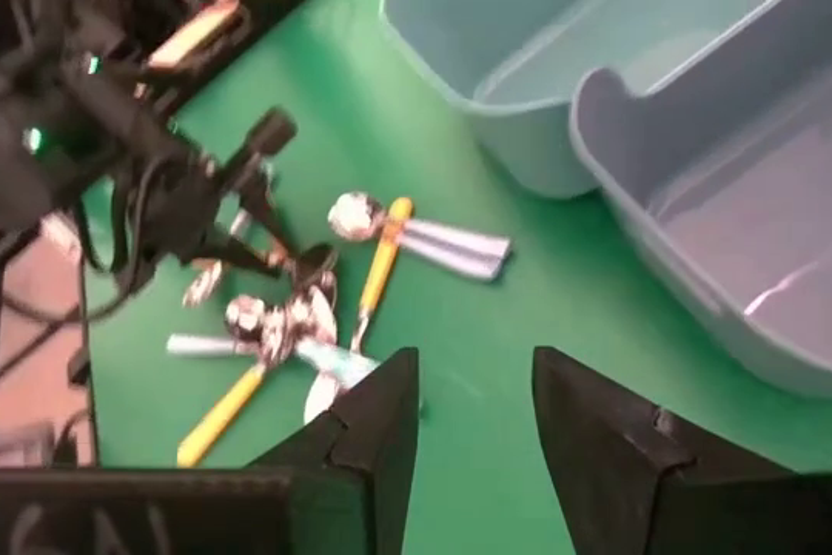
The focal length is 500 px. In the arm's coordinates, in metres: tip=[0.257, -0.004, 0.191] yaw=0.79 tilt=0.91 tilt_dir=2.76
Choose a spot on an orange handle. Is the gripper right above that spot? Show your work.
Orange handle: pixel (401, 208)
Going straight down, the gripper lands at: (610, 461)
Gap right in the picture ≈ -0.127 m
Gap up in the picture ≈ 0.195 m
Picture right, in the arm's axes = (cos(yaw), sin(yaw)) = (cos(0.79), sin(0.79)) = (0.704, 0.710)
Picture up, in the arm's axes = (-sin(yaw), cos(yaw)) = (-0.710, 0.704)
Move = gap right × picture right + gap up × picture up = -0.127 × (0.704, 0.710) + 0.195 × (-0.710, 0.704) = (-0.228, 0.047) m
Target = tip + move = (0.257, -0.004) + (-0.228, 0.047) = (0.029, 0.043) m
Distance to move = √((-0.228)² + 0.047²) = 0.233 m
Lined up (within 0.02 m)? 0.233 ≥ 0.02, so no
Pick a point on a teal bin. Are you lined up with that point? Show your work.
Teal bin: pixel (504, 53)
Going straight down, the gripper lands at: (610, 461)
Gap right in the picture ≈ -0.032 m
Gap up in the picture ≈ 0.315 m
Picture right, in the arm's axes = (cos(yaw), sin(yaw)) = (cos(0.79), sin(0.79)) = (0.704, 0.710)
Picture up, in the arm's axes = (-sin(yaw), cos(yaw)) = (-0.710, 0.704)
Move = gap right × picture right + gap up × picture up = -0.032 × (0.704, 0.710) + 0.315 × (-0.710, 0.704) = (-0.246, 0.199) m
Target = tip + move = (0.257, -0.004) + (-0.246, 0.199) = (0.011, 0.195) m
Distance to move = √((-0.246)² + 0.199²) = 0.316 m
Lined up (within 0.02 m)? 0.316 ≥ 0.02, so no
